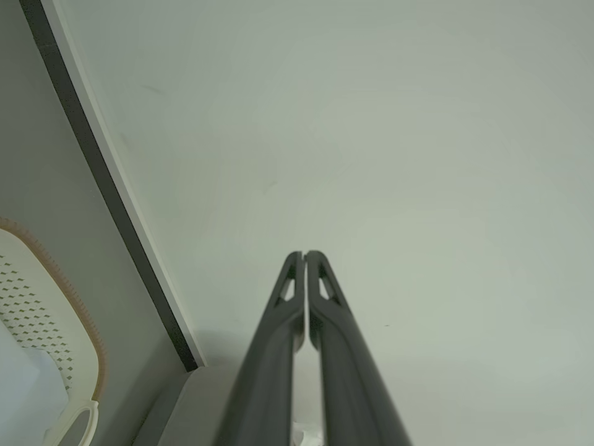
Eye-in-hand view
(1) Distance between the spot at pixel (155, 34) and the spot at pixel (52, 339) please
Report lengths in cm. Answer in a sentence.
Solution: The vector from the spot at pixel (155, 34) to the spot at pixel (52, 339) has a length of 51.5cm.
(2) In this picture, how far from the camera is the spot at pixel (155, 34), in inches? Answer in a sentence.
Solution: Looking through the camera, the spot at pixel (155, 34) is about 20.5in away.
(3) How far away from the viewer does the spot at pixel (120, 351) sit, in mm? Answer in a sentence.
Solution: Along the camera's viewing axis, the spot at pixel (120, 351) is 657mm out.
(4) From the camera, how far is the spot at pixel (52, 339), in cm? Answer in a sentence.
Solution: The spot at pixel (52, 339) lies at roughly 41.5cm from the camera.
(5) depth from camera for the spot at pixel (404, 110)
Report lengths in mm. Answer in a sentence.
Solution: Seen from the camera, the spot at pixel (404, 110) lies at a depth of 543mm.
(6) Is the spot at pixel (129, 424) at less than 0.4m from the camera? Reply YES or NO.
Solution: NO.
